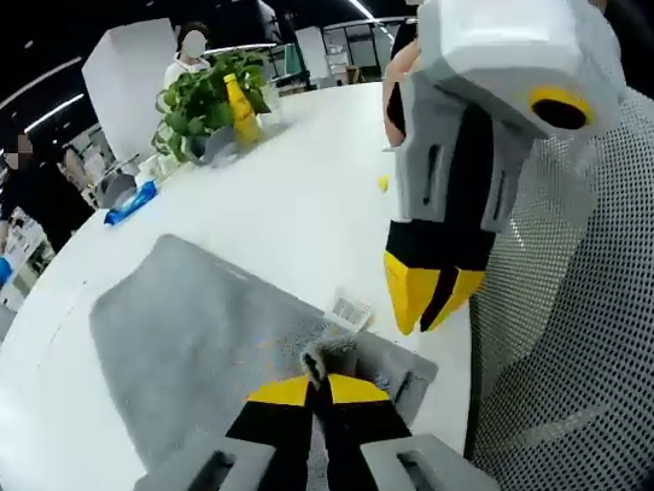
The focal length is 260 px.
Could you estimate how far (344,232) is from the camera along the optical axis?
260 mm

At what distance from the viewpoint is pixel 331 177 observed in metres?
0.363

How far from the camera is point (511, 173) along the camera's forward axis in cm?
10.9

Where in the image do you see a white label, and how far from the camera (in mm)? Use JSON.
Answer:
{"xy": [349, 311], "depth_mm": 185}

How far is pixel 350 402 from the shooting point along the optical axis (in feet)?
0.258

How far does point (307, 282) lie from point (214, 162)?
48.2 cm

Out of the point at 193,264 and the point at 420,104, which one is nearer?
the point at 420,104

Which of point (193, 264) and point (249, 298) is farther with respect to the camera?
point (193, 264)

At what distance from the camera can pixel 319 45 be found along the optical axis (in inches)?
204.06

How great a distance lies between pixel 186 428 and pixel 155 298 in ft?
0.547

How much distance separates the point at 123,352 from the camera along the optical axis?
18.8 cm

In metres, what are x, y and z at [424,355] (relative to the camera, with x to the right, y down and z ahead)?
(0.064, 0.071, 0.147)

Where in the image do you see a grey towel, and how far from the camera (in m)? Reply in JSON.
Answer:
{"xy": [192, 340], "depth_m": 0.186}

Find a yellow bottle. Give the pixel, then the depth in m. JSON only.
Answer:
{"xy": [240, 99], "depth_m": 0.552}

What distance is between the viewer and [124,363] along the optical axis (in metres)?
0.177

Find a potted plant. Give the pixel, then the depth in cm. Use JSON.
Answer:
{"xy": [204, 105], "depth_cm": 53.8}

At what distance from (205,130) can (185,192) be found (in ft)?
0.669

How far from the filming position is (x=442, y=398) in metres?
0.122

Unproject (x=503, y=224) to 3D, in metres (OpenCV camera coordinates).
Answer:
(0.103, -0.013, 0.122)

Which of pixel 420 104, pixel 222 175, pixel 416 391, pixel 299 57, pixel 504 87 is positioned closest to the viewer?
pixel 504 87

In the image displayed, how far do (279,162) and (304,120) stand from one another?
36.1 cm

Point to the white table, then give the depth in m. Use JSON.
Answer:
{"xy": [301, 197], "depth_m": 0.336}
